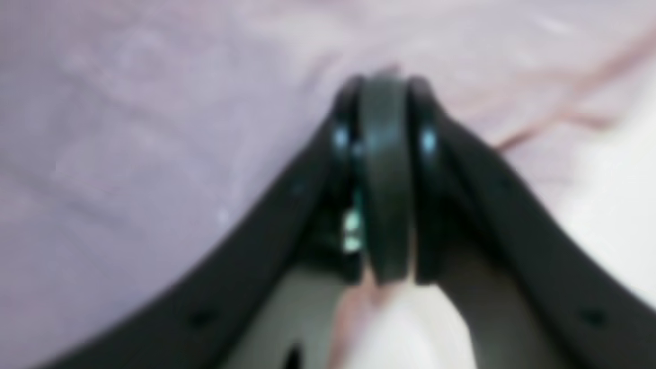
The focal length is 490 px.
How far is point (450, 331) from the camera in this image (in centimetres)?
14.8

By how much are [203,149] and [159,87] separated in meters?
0.019

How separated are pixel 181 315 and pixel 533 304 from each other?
0.141 feet

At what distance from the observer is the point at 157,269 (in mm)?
140

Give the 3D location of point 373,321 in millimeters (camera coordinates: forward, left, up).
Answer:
(146, -14, -40)

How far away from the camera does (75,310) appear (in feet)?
0.463

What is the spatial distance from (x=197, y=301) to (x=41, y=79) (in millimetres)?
91

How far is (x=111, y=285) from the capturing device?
0.140 m

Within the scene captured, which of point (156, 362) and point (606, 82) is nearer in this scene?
point (156, 362)

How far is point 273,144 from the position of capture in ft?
0.442

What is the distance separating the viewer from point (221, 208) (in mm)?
137

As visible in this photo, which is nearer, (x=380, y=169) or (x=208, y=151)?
(x=380, y=169)

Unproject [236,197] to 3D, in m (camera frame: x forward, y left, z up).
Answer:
(0.137, 0.023, -0.003)

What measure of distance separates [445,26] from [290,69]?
0.144ft

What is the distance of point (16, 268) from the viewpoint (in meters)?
0.138

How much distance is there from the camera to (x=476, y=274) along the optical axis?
0.080 metres

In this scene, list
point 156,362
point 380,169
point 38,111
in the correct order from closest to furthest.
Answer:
point 156,362 → point 380,169 → point 38,111

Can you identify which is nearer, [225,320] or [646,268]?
[225,320]

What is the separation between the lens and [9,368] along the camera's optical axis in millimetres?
144

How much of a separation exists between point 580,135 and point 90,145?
13.5 centimetres

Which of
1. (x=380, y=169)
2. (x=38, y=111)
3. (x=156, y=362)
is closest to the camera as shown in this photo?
(x=156, y=362)

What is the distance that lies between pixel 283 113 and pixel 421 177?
53mm

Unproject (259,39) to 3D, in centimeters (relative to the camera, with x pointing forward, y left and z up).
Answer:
(12.9, 1.7, 3.8)
